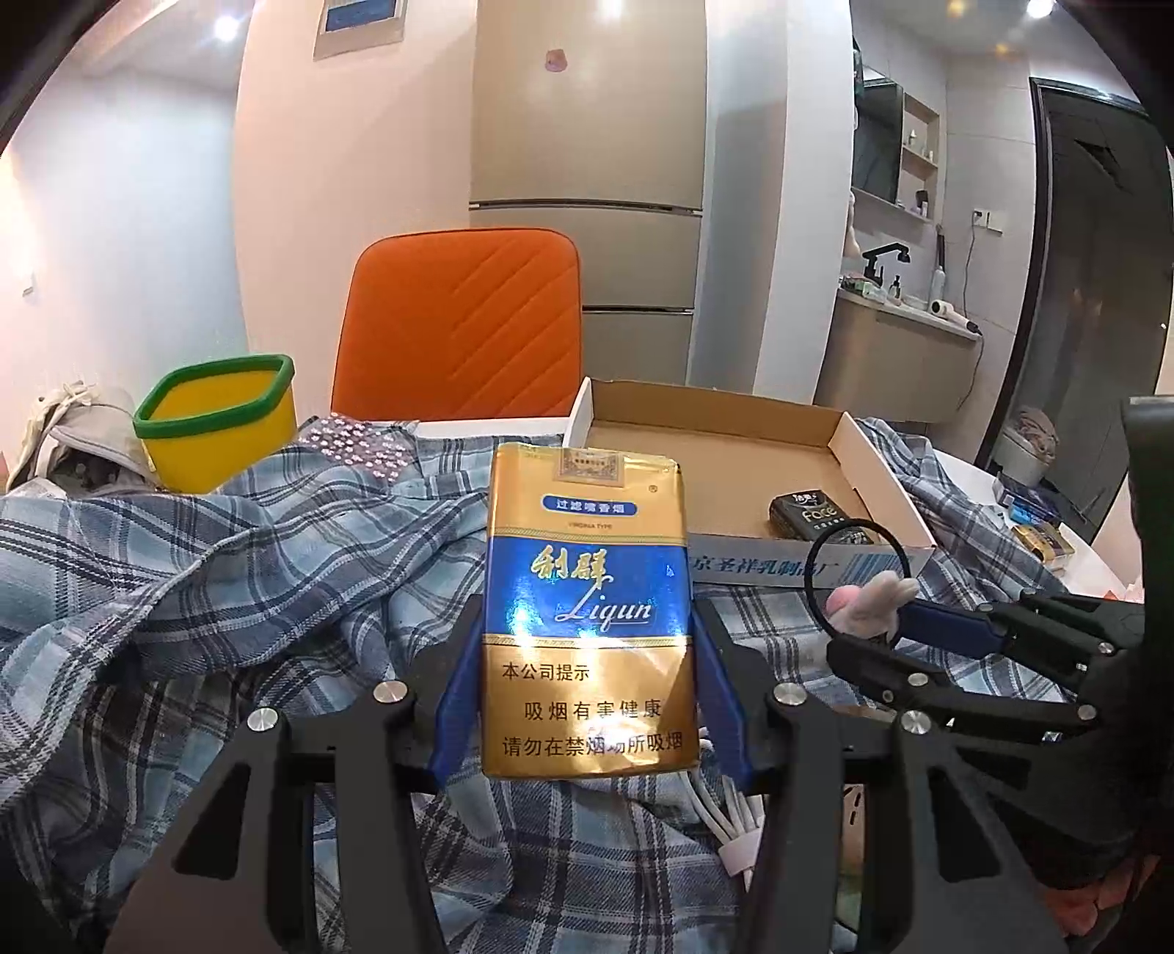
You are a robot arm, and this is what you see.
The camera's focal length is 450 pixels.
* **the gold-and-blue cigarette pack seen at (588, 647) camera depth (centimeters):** 10.2
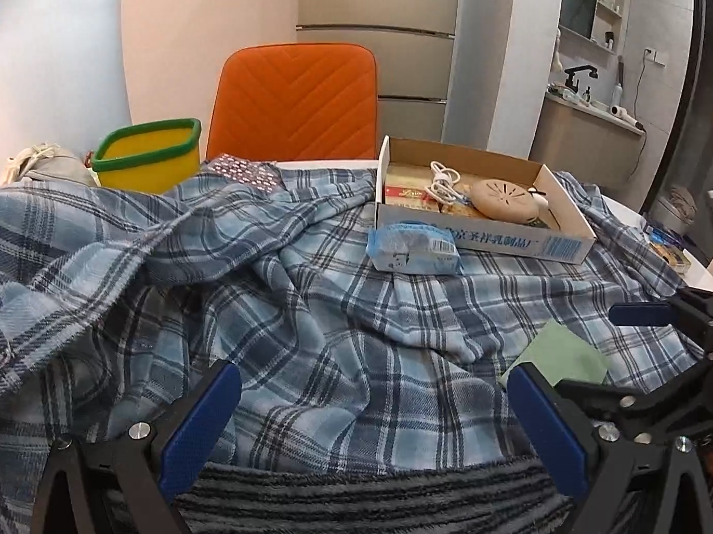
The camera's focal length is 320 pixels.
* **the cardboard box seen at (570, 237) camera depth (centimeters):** 28.1
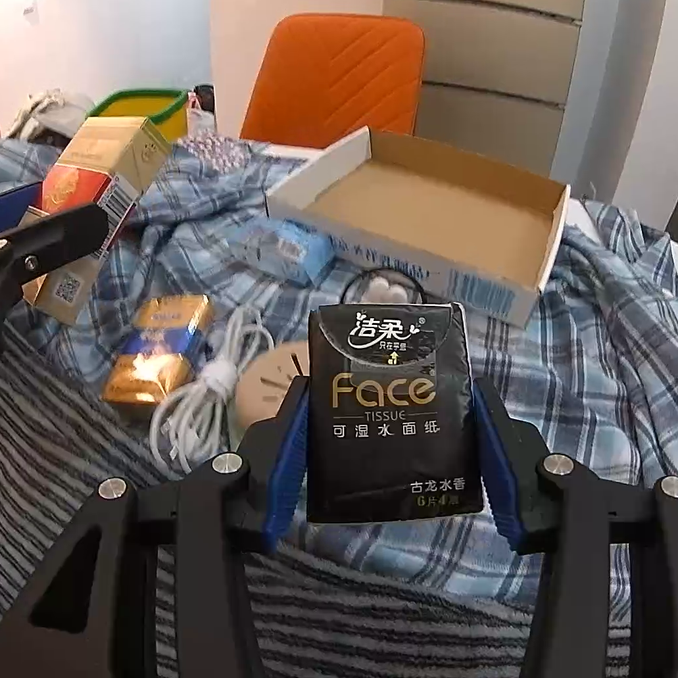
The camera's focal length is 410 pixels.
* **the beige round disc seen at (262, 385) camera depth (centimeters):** 20.2
